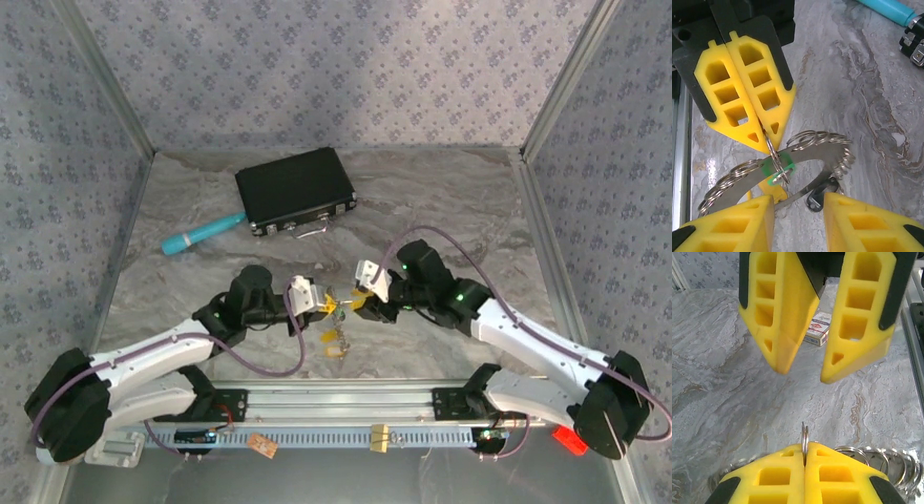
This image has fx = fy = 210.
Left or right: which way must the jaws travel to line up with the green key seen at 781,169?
left
